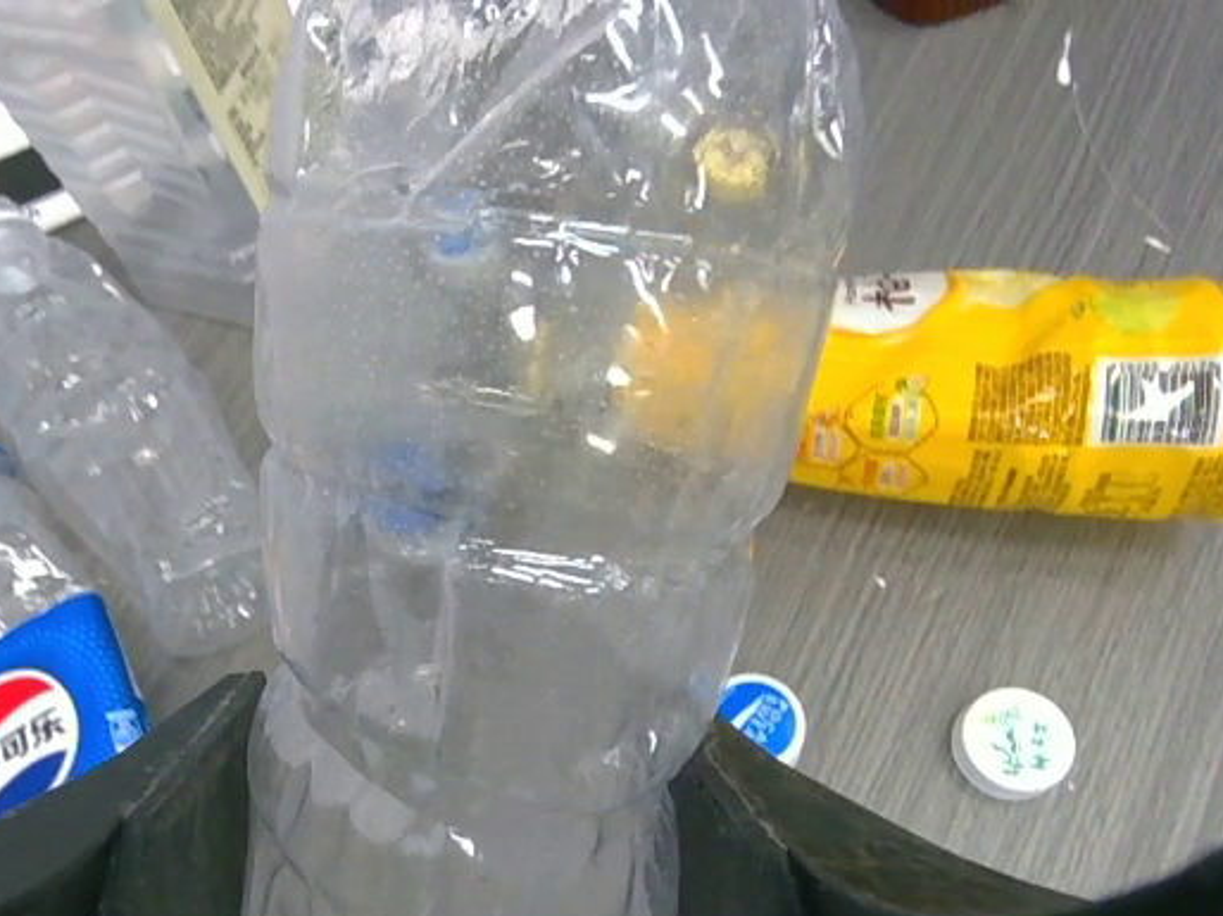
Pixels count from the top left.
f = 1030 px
Suppose the squarish bottle at pixel (103, 398) stays put and the white cap at pixel (1014, 731) gets nudged toward it. Seen from the camera, does the white cap at pixel (1014, 731) slide right or left? Answer: left
If this photo were mirrored horizontally, would the white cap at pixel (1014, 731) appear to the left or right of the squarish bottle at pixel (103, 398)? Answer: left
Is the claim 'the Pepsi bottle at pixel (20, 664) is not on the right side of the photo' correct? Answer: yes
